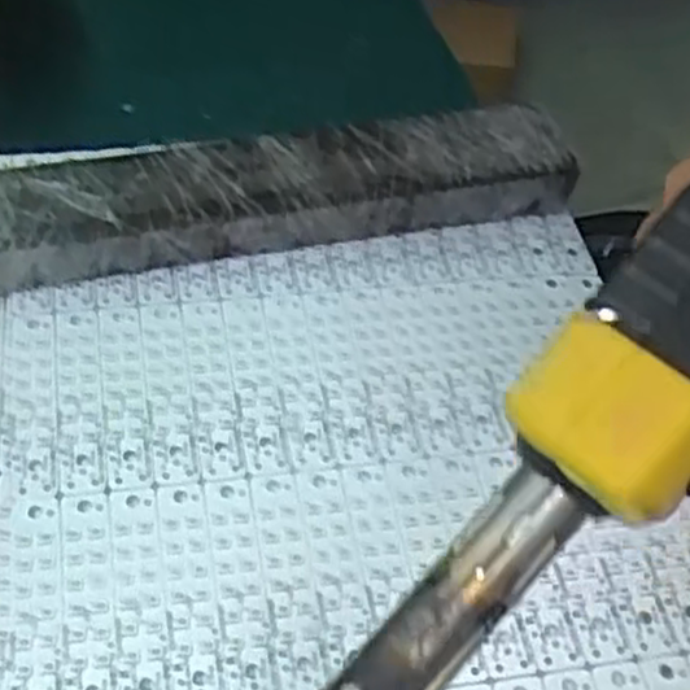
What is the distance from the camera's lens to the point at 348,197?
30.3 centimetres

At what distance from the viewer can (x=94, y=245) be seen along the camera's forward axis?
0.286 m

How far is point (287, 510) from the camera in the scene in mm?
260

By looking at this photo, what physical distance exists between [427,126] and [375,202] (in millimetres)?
34

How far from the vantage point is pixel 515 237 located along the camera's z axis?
1.079 feet

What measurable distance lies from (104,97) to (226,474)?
16.6cm

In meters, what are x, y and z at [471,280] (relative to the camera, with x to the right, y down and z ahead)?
(0.039, -0.020, 0.315)

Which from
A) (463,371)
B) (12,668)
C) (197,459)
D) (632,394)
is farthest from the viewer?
(463,371)

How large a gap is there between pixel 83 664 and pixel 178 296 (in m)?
0.112

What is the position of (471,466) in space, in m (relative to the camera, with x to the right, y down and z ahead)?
(0.034, 0.032, 0.274)

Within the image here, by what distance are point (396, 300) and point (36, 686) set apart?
148 millimetres

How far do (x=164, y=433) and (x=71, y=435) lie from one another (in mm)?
24

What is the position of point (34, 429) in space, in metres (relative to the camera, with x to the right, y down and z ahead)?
(-0.082, 0.023, 0.266)

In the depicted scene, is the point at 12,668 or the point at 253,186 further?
the point at 253,186

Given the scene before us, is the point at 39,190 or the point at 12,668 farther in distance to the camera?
the point at 39,190

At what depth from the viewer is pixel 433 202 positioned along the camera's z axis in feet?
1.034

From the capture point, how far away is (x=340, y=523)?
0.260 meters

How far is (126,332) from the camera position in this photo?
0.946 feet

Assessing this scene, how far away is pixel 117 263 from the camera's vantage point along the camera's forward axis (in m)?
0.296

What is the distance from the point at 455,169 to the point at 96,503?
14.9 centimetres

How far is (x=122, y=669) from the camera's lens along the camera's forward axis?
0.755 ft

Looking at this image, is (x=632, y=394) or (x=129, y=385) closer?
(x=632, y=394)

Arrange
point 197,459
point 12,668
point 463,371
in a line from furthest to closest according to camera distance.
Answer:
point 463,371
point 197,459
point 12,668
